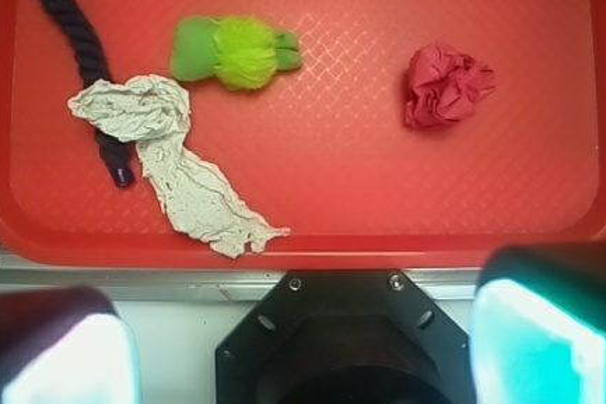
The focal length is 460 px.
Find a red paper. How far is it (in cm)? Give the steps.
Pixel: (445, 85)
Opposite edges: (407, 85), (493, 91)
Span in pixels = sqrt((493 - 407)^2 + (91 - 85)^2) = 86 px
Actual span ≈ 4.8 cm
Distance from the camera = focal length * actual span / span in pixels = 460 * 4.8 / 86 = 25.7 cm
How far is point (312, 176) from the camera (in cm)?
28.9
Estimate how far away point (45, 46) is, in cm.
29.0
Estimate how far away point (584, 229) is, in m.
0.284
